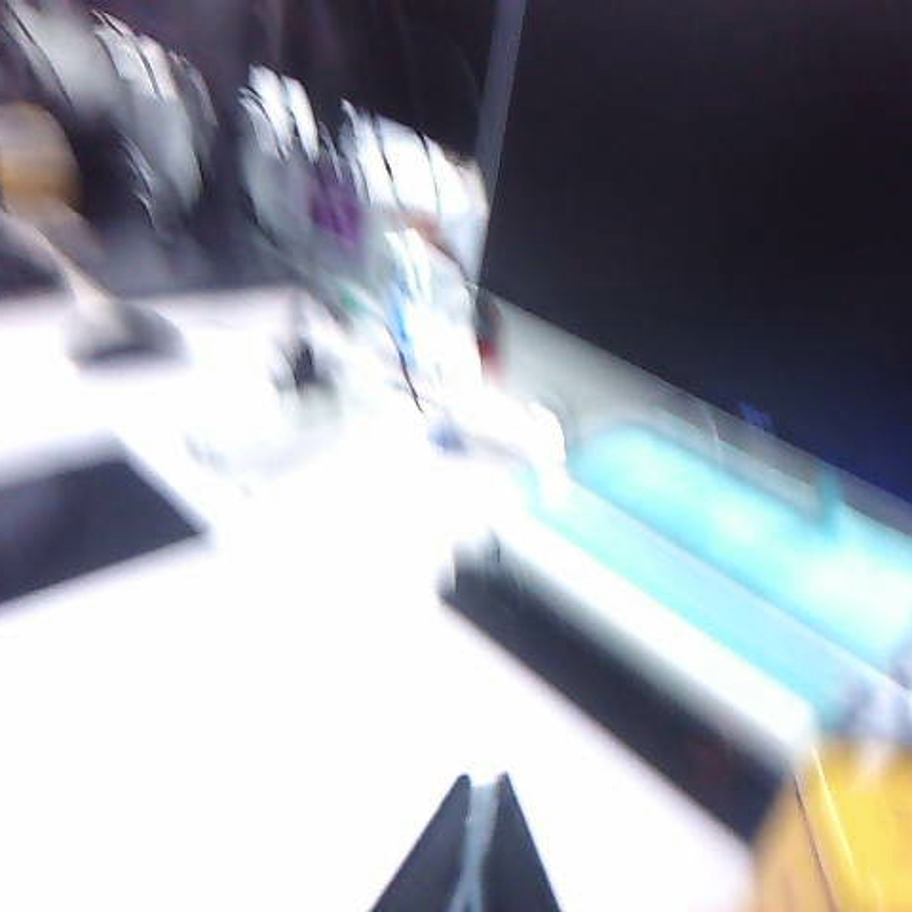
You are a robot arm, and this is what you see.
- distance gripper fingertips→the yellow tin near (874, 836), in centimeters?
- 31.0 cm
